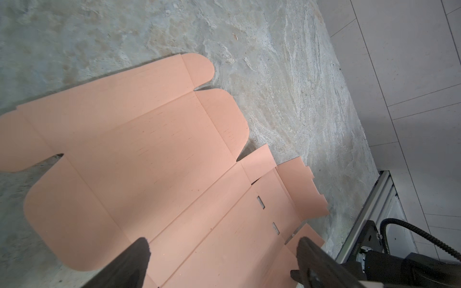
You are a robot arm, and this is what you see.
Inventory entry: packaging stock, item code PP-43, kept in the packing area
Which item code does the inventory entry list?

The inventory entry lists the item code PP-43.

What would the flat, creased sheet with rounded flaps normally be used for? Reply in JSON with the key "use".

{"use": "folding up into a box to hold or ship things"}

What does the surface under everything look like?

It is a flat, mottled grey-green surface that looks a bit like stone.

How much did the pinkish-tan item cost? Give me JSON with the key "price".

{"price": "can't tell from the photo"}

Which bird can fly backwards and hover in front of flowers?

The hummingbird

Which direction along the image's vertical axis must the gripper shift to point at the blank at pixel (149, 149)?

up

